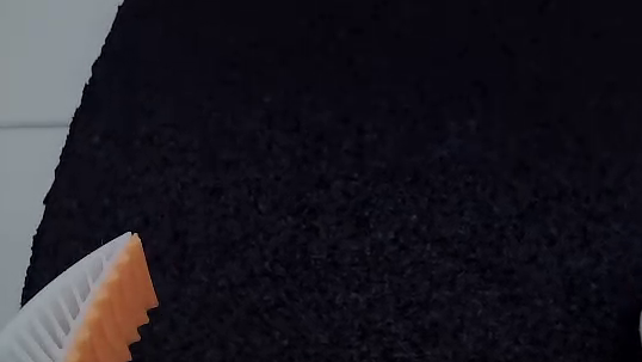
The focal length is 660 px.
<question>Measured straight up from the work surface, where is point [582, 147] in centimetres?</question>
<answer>0.0cm</answer>
